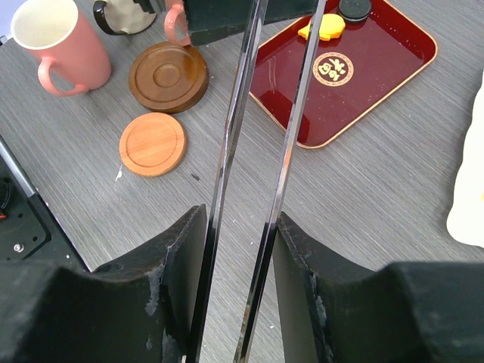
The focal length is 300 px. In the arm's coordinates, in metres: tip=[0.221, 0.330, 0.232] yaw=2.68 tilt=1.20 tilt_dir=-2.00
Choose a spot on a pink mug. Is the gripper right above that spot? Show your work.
Pink mug: pixel (57, 45)
Going straight down, the gripper lands at: (258, 254)
Offset right in the picture ≈ -0.223 m
Offset up in the picture ≈ 0.223 m
Picture right, in the arm's axes = (cos(yaw), sin(yaw)) = (cos(2.68), sin(2.68)) = (-0.895, 0.445)
Picture up, in the arm's axes = (-sin(yaw), cos(yaw)) = (-0.445, -0.895)
Move = offset right × picture right + offset up × picture up = -0.223 × (-0.895, 0.445) + 0.223 × (-0.445, -0.895) = (0.100, -0.299) m
Target = tip + move = (0.221, 0.330) + (0.100, -0.299) = (0.321, 0.031) m
Distance to move = √(0.100² + (-0.299)²) = 0.315 m
Lined up (within 0.02 m)? 0.315 ≥ 0.02, so no
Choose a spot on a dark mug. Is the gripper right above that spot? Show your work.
Dark mug: pixel (122, 15)
Going straight down, the gripper lands at: (258, 254)
Offset right in the picture ≈ -0.187 m
Offset up in the picture ≈ 0.327 m
Picture right, in the arm's axes = (cos(yaw), sin(yaw)) = (cos(2.68), sin(2.68)) = (-0.895, 0.445)
Picture up, in the arm's axes = (-sin(yaw), cos(yaw)) = (-0.445, -0.895)
Move = offset right × picture right + offset up × picture up = -0.187 × (-0.895, 0.445) + 0.327 × (-0.445, -0.895) = (0.022, -0.376) m
Target = tip + move = (0.221, 0.330) + (0.022, -0.376) = (0.243, -0.046) m
Distance to move = √(0.022² + (-0.376)²) = 0.377 m
Lined up (within 0.02 m)? 0.377 ≥ 0.02, so no
